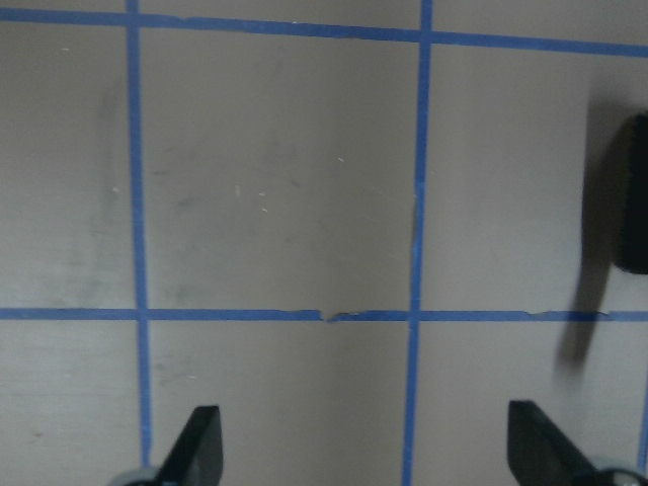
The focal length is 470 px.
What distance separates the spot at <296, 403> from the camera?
42.5 centimetres
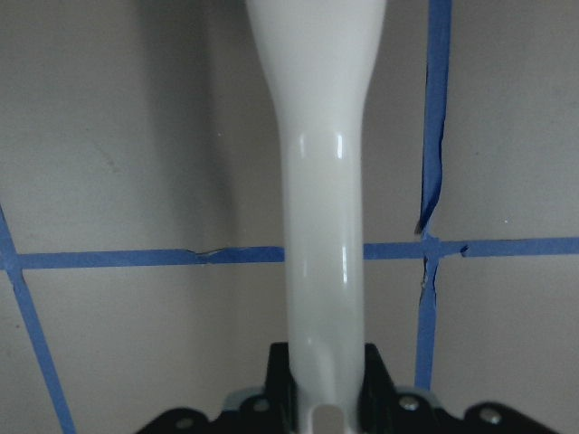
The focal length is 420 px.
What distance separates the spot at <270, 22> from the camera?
11.3 centimetres
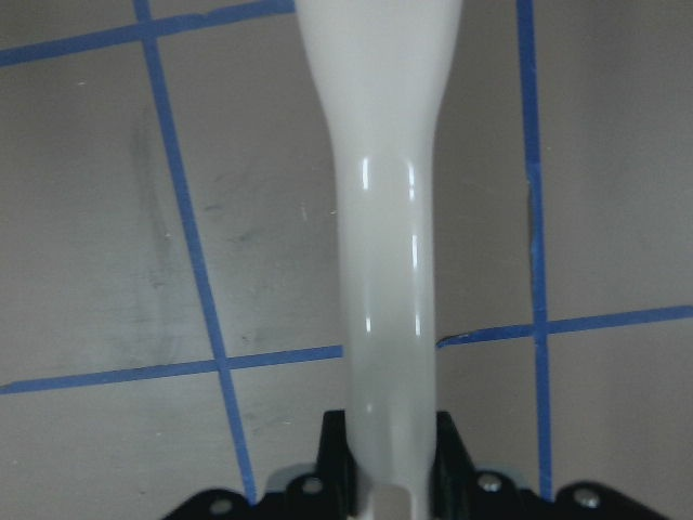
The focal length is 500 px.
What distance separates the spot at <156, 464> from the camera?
41.4 centimetres
